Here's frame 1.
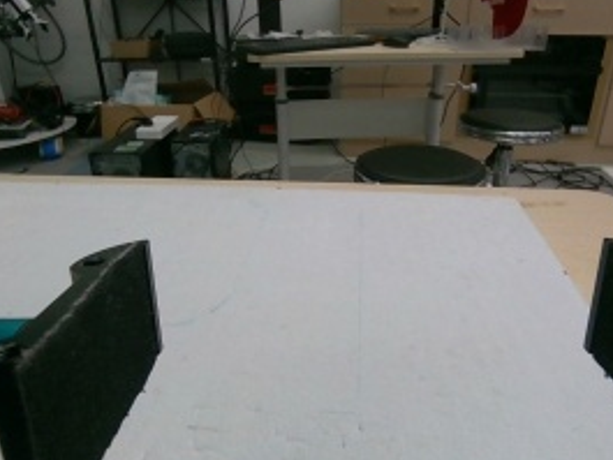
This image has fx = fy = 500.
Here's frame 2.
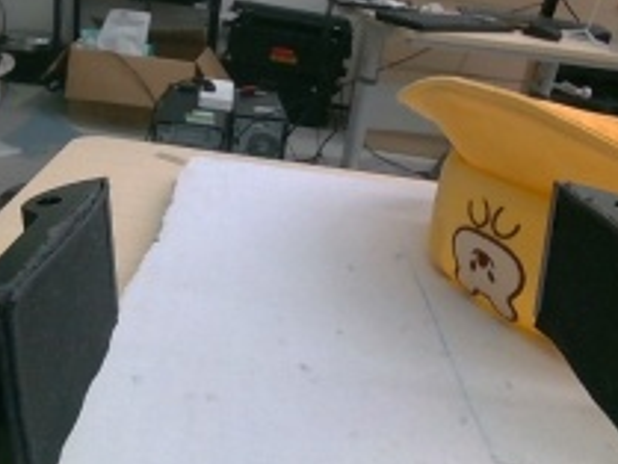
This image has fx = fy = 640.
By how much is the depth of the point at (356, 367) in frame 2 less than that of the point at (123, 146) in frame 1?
4.6 ft.
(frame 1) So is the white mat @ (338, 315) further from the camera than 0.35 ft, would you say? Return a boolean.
True
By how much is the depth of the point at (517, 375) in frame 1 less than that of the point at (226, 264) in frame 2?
0.3 ft.
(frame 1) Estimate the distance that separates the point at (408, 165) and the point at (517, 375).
3.4 ft.
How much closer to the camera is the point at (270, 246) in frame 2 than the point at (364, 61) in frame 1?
3.6 ft.
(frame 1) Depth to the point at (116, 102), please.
8.6 ft.
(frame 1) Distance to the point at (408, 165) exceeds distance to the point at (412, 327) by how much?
3.2 ft.
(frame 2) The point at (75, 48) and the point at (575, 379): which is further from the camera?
The point at (75, 48).
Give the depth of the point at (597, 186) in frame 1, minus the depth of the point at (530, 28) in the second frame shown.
2.2 ft.
